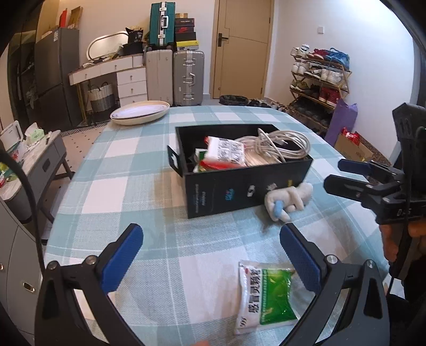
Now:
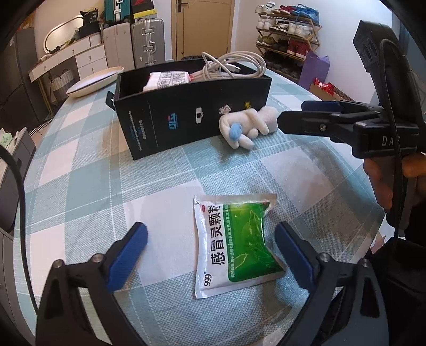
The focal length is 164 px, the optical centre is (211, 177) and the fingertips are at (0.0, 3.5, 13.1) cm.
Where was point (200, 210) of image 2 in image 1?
[244, 272]
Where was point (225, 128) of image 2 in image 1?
[270, 204]
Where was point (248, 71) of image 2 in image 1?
[293, 147]
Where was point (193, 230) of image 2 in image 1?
[236, 286]
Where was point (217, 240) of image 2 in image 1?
[254, 296]
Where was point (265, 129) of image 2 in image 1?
[301, 206]
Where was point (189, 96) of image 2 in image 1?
[247, 176]
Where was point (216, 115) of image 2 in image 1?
[263, 190]
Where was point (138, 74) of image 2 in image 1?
[194, 131]
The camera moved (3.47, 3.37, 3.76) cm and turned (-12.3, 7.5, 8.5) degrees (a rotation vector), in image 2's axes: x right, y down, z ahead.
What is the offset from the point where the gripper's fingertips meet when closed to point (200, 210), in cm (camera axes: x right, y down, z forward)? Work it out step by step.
Same point in image 1: (244, 272)
Lens distortion: too large to triangulate
Depth ≈ 13.3 cm
Right of the camera = (x - centre x) * depth / focal length = (200 - 211) * 13.3 / 164 = -0.9 cm
Down from the camera = (y - centre y) * depth / focal length = (210 - 177) * 13.3 / 164 = 2.7 cm
From the fingertips = (right, down, depth) - fingertips = (-0.9, 2.7, 13.3) - (0.0, 3.5, 13.1) = (-0.9, -0.8, 0.2) cm
Would the fingertips close on that exact spot? yes
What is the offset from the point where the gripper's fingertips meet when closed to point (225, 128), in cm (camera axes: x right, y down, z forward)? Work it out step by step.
Same point in image 1: (270, 204)
Lens distortion: too large to triangulate
Depth ≈ 16.8 cm
Right of the camera = (x - centre x) * depth / focal length = (225 - 211) * 16.8 / 164 = 1.4 cm
Down from the camera = (y - centre y) * depth / focal length = (128 - 177) * 16.8 / 164 = -5.0 cm
From the fingertips = (right, down, depth) - fingertips = (1.4, -5.0, 16.8) - (0.0, 3.5, 13.1) = (1.4, -8.5, 3.7) cm
Would the fingertips close on that exact spot? no
